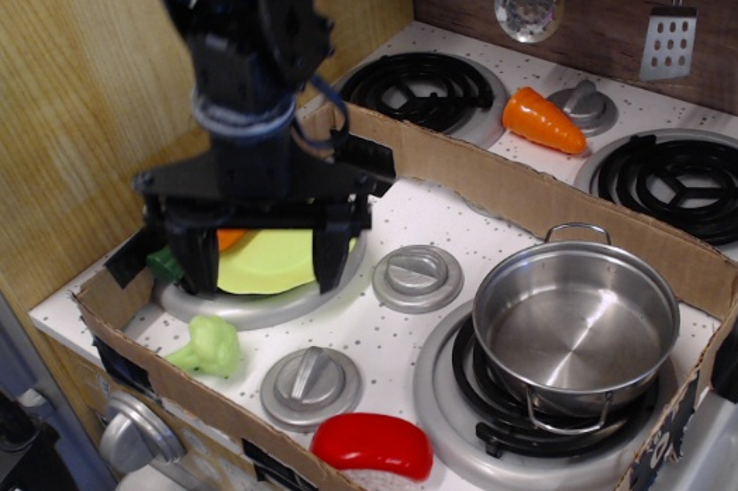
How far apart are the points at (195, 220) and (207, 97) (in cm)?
7.0
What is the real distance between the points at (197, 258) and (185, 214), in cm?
2.3
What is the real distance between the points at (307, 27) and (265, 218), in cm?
10.0
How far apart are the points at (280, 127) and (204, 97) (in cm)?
3.0
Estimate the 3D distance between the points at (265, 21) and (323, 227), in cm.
11.5
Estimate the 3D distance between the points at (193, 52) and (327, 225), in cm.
9.7
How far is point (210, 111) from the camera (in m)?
0.33
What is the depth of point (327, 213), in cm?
38.2
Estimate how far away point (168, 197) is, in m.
0.38
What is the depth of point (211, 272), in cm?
41.0
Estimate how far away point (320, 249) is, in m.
0.39
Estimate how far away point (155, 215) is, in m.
0.38
